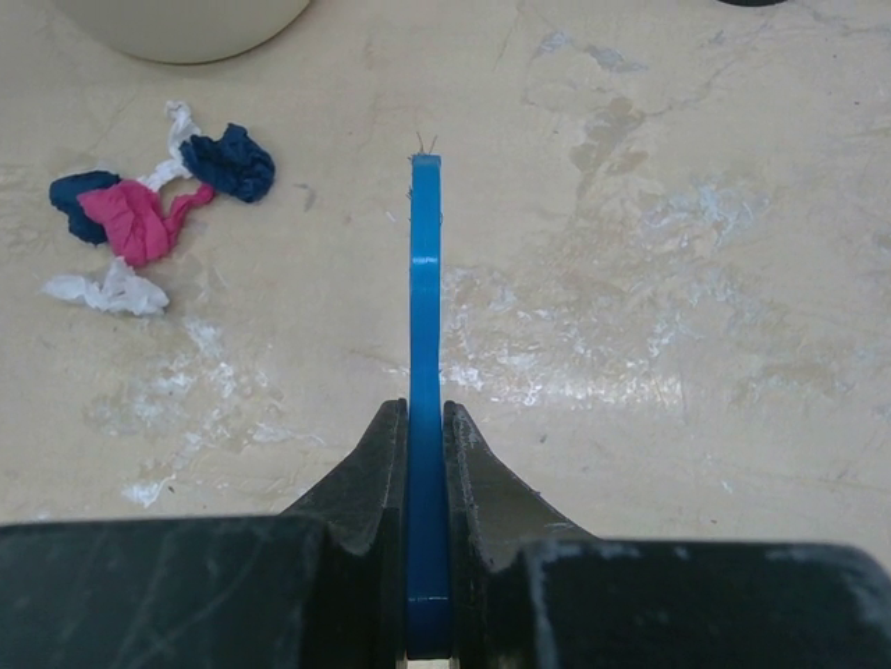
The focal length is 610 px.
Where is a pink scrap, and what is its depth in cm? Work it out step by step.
Pixel: (124, 208)
Edge pixels: (142, 184), (165, 254)
Size in pixels = √((165 − 142)² + (254 − 184)²) = 74 px
True size ≈ 4.5 cm
Distance from the camera = focal length × true size / size in pixels = 610 × 4.5 / 74 = 37.1 cm
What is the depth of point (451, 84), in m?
0.396
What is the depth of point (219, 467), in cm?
36.3
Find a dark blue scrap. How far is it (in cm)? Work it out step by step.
Pixel: (231, 163)
Edge pixels: (206, 137), (260, 198)
Size in pixels = √((260 − 206)² + (198 − 137)²) = 81 px
True size ≈ 5.3 cm
Distance from the camera = focal length × true size / size in pixels = 610 × 5.3 / 81 = 39.9 cm
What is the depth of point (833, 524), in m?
0.342
